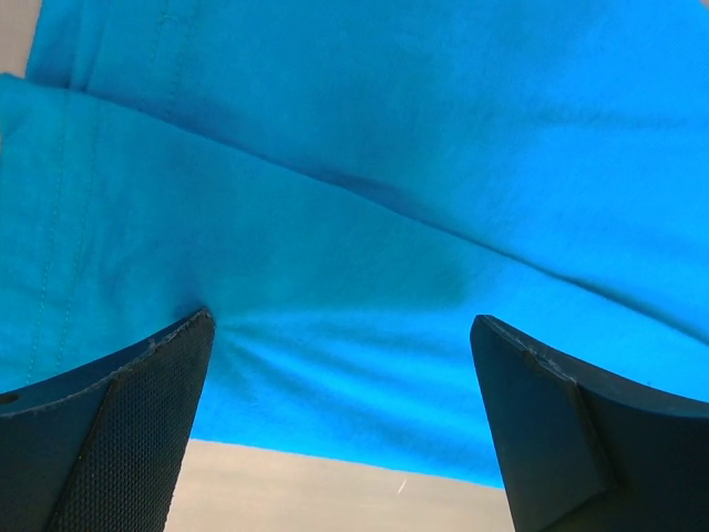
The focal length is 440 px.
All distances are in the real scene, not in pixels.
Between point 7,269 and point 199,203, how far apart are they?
6.2 cm

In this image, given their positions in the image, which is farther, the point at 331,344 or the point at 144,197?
the point at 331,344

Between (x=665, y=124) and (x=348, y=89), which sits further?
(x=665, y=124)

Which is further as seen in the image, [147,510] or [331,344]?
[331,344]

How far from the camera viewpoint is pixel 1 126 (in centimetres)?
11.5

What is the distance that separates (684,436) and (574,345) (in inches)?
5.16

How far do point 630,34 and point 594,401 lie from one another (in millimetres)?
126

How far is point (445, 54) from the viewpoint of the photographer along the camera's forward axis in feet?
0.440

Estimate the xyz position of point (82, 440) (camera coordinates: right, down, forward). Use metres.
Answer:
(-0.049, 0.031, 0.076)

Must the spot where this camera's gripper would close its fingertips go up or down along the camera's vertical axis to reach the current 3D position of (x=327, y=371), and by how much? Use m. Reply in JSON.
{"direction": "down", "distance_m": 0.022}

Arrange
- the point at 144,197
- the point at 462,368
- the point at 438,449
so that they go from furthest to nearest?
1. the point at 438,449
2. the point at 462,368
3. the point at 144,197

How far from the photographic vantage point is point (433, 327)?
165mm

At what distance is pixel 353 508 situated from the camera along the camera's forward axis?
0.215 meters

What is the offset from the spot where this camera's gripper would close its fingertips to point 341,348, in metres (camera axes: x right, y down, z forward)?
(-0.002, 0.012, 0.015)

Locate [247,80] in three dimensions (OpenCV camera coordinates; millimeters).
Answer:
(-31, -55, 126)

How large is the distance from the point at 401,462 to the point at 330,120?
151 millimetres

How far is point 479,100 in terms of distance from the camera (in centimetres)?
14.1

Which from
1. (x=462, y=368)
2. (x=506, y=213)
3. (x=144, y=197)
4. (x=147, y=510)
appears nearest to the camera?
(x=147, y=510)

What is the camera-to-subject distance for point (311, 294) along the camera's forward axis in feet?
0.489

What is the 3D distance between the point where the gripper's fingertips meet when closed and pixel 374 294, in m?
0.014

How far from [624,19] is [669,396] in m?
0.122

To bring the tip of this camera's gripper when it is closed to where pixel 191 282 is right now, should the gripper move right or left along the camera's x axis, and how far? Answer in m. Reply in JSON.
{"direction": "left", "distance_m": 0.051}

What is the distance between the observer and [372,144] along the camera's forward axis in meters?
0.140

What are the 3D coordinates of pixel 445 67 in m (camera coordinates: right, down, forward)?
(0.028, -0.063, 0.136)

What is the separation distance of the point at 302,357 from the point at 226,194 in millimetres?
66

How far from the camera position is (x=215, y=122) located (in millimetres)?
129

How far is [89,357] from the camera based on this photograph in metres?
0.148
